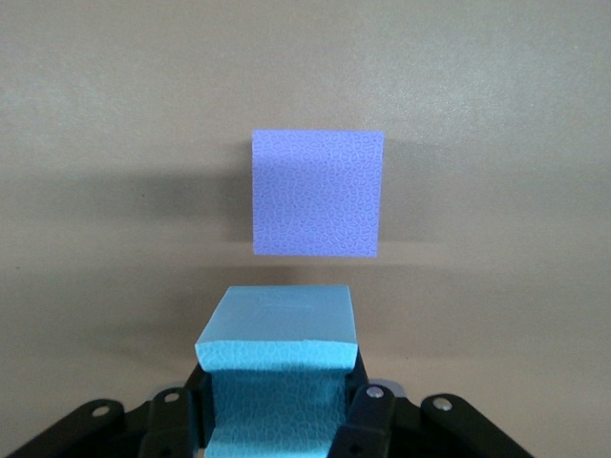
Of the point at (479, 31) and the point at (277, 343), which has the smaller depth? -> The point at (277, 343).
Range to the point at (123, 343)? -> 259 mm.
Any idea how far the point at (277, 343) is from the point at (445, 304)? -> 159 mm.
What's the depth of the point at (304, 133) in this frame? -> 165 mm.
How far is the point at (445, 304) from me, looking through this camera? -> 245 mm.
